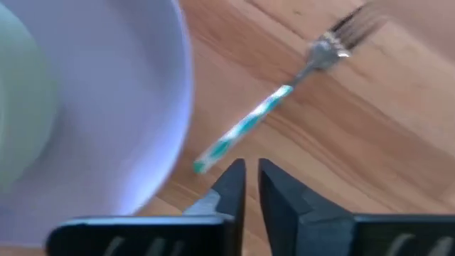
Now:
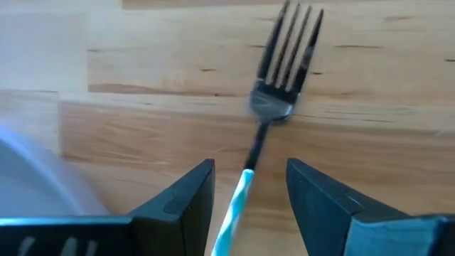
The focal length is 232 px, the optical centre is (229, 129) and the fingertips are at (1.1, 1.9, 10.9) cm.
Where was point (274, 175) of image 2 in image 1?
[298, 100]
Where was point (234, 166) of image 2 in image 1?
[277, 81]
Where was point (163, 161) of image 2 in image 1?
[231, 53]
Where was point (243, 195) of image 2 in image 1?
[276, 101]
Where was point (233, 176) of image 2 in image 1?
[273, 86]
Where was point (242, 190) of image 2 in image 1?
[278, 98]
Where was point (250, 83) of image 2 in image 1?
[317, 34]
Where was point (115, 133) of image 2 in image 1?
[209, 15]
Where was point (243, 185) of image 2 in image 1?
[280, 94]
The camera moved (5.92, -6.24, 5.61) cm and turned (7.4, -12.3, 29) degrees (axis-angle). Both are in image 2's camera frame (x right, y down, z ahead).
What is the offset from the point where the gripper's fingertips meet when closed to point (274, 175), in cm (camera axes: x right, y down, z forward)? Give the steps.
Match in image 1: (298, 100)
Lens distortion: small
Corrected for the turn = (298, 100) rotated by (-7.4, 12.3, -29) degrees = (335, 83)
Shift in y = 83 - 175 = -92 px
Pixels from centre = 83 - 129 = -46 px
Depth = (focal length × move down - pixels from centre × move ahead) / shift = (232 × (-6.24) - (-46) × 5.61) / (-92) = (-1447.68 - (-258.06)) / (-92) = -1189.62 / (-92) = 12.9 cm
Right of the camera = (x - centre x) × depth / focal length = (274 - 229) × 12.9 / 232 = 2.5 cm
Down from the camera = (y - centre y) × depth / focal length = (175 - 129) × 12.9 / 232 = 2.6 cm
From the fingertips = (right, down, depth) - fingertips = (2.5, 2.6, 12.9) - (1.1, 1.9, 10.9) = (1.4, 0.7, 2.0) cm
Would the fingertips close on that exact spot? no
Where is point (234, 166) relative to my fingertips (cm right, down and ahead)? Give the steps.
Match in image 1: (277, 81)
Lens distortion: small
Corrected for the turn = (277, 81) rotated by (-7.4, 12.3, -29) degrees = (304, 78)
Shift in y = 78 - 166 = -88 px
Pixels from centre = 78 - 129 = -51 px
Depth = (focal length × move down - pixels from centre × move ahead) / shift = (232 × (-6.24) - (-51) × 5.61) / (-88) = (-1447.68 - (-286.11)) / (-88) = -1161.57 / (-88) = 13.2 cm
Right of the camera = (x - centre x) × depth / focal length = (234 - 229) × 13.2 / 232 = 0.3 cm
Down from the camera = (y - centre y) × depth / focal length = (166 - 129) × 13.2 / 232 = 2.1 cm
From the fingertips = (right, down, depth) - fingertips = (0.3, 2.1, 13.2) - (1.1, 1.9, 10.9) = (-0.8, 0.2, 2.3) cm
Would the fingertips close on that exact spot? no
